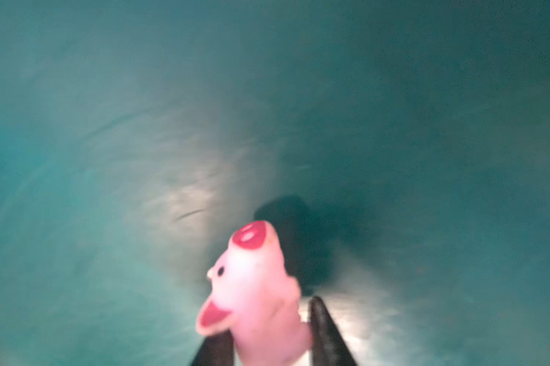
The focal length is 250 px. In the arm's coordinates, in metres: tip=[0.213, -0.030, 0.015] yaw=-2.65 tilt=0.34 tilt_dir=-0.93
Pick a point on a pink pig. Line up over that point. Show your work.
Pink pig: at (250, 305)
Where the gripper would land: (271, 304)
Error right in the picture ≈ -0.005 m
Error up in the picture ≈ 0.014 m
Picture right, in the arm's axes = (cos(yaw), sin(yaw)) = (cos(-2.65), sin(-2.65)) = (-0.882, -0.472)
Picture up, in the arm's axes = (-sin(yaw), cos(yaw)) = (0.472, -0.882)
Move = error right × picture right + error up × picture up = -0.005 × (-0.882, -0.472) + 0.014 × (0.472, -0.882) = (0.011, -0.010) m
Goal = tip + move = (0.213, -0.030) + (0.011, -0.010) = (0.224, -0.040) m
Distance to move = √(0.011² + (-0.010)²) = 0.015 m
Lined up to begin with (within 0.02 m)? 0.015 < 0.02, so yes
